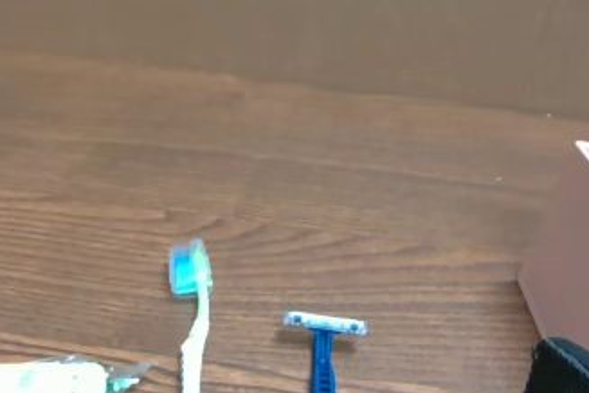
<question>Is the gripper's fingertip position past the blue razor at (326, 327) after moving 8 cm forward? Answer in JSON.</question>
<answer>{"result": false}</answer>
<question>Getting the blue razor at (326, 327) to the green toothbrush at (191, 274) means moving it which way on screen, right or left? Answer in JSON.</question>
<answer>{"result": "left"}</answer>
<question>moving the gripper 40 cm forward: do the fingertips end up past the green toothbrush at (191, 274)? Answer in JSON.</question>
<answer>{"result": true}</answer>
